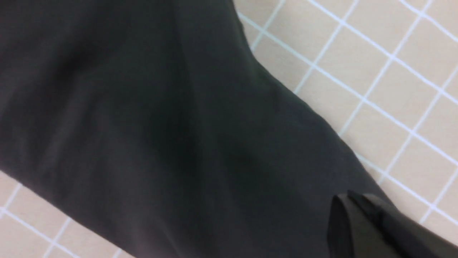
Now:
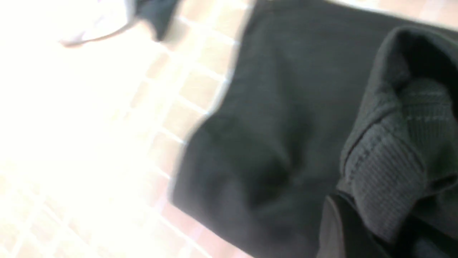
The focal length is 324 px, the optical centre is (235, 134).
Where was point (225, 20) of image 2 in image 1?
out of view
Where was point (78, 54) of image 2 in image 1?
out of view
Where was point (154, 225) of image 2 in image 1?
out of view
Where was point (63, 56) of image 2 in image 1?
out of view
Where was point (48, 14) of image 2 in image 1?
out of view
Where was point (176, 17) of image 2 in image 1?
out of view
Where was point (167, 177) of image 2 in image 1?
out of view
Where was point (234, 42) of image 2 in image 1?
out of view
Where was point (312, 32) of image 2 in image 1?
out of view
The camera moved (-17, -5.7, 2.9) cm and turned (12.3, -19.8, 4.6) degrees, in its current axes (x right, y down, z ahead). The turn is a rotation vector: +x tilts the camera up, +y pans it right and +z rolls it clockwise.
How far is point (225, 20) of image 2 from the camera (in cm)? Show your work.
Match in image 1: out of view, so can't triangulate
Estimated depth ≈ 35.7 cm
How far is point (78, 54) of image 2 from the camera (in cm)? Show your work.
Match in image 1: out of view, so can't triangulate
Estimated depth ≈ 41.9 cm
